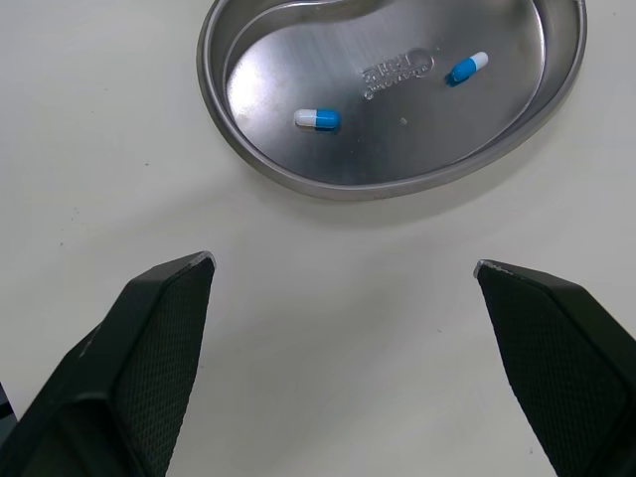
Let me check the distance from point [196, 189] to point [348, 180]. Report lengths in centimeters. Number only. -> 6.8
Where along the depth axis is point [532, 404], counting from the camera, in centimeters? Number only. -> 7.7
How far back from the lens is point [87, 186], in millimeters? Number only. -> 172
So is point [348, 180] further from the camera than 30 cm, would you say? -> no
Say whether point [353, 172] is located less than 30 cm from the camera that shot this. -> yes
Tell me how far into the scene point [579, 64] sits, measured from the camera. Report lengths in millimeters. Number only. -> 167
